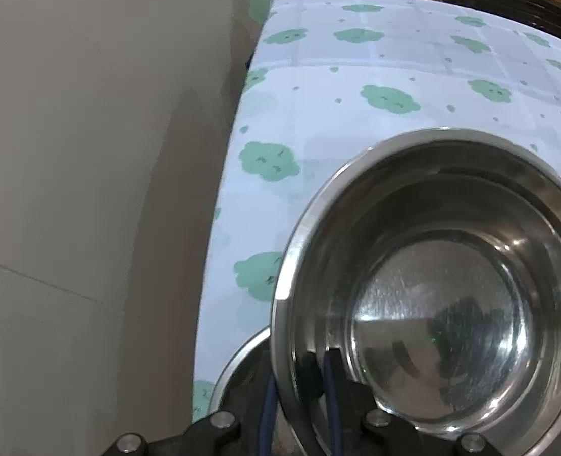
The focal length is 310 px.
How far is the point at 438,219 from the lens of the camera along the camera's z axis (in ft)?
0.49

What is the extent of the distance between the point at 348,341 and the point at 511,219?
113mm

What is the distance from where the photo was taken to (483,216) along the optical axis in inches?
5.65

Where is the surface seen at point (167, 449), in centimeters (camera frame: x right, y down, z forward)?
(-3.2, 5.8, 6.3)

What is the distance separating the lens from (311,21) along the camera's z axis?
0.43 metres

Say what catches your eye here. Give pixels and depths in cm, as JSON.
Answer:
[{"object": "large steel bowl", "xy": [442, 300], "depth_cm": 14.7}]

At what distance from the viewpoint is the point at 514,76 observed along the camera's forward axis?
33.0 cm

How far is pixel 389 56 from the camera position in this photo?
36.5 cm

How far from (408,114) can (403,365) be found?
11.02 inches

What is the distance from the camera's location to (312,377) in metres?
0.11

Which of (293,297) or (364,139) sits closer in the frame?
(293,297)

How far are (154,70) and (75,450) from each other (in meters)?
0.73

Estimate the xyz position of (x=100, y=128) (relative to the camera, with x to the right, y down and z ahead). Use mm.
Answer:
(-306, -182, 447)

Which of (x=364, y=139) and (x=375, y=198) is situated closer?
(x=375, y=198)

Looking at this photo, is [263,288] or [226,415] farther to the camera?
[263,288]

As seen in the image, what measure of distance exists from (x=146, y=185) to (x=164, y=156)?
105 millimetres

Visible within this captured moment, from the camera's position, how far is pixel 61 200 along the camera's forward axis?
36.5 cm

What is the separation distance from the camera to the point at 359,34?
1.303ft
